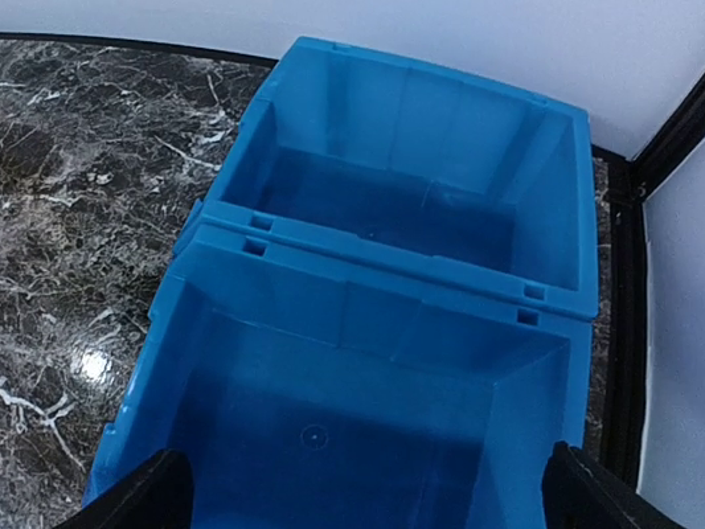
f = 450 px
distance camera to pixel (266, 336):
12 inches.
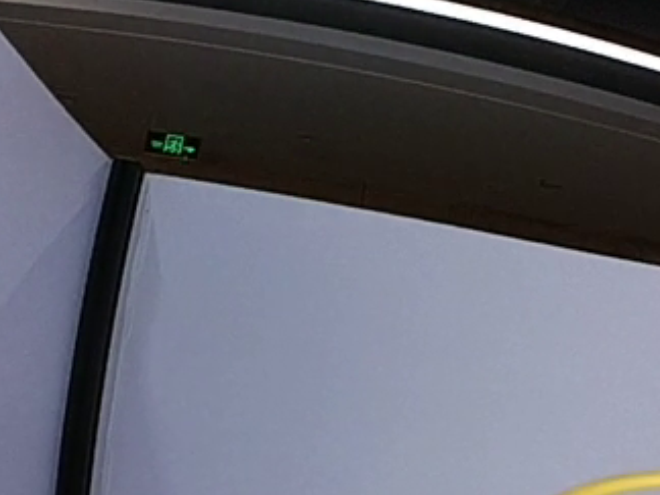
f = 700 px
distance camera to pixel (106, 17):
104 inches.
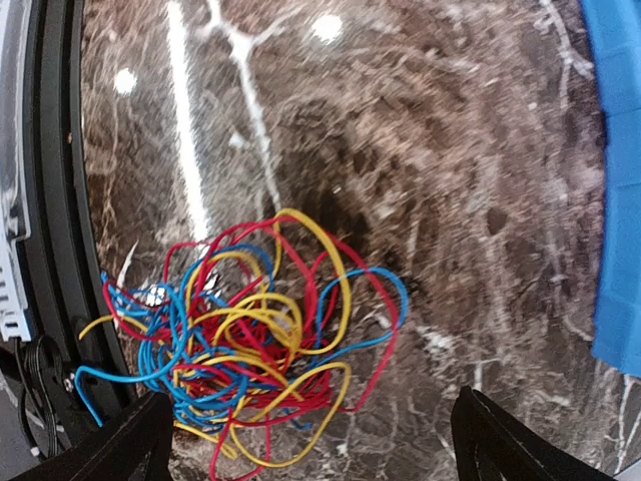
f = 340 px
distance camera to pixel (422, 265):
7 inches.
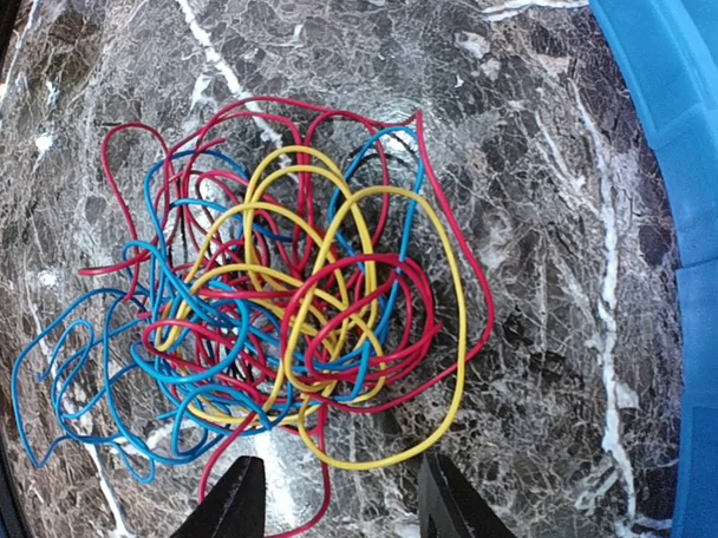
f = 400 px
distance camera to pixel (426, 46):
6 inches.
